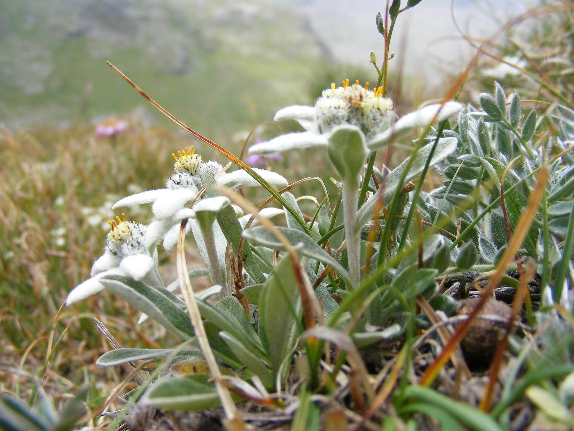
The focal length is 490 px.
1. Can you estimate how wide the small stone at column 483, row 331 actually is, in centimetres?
1.4 centimetres
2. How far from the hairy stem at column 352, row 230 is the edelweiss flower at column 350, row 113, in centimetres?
2.6 centimetres
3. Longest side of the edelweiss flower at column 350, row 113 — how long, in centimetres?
4.6 centimetres
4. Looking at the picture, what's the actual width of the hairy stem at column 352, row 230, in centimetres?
0.3 centimetres
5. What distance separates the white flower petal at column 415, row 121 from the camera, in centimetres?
9.4 centimetres
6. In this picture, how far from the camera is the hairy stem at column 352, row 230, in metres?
0.112 metres
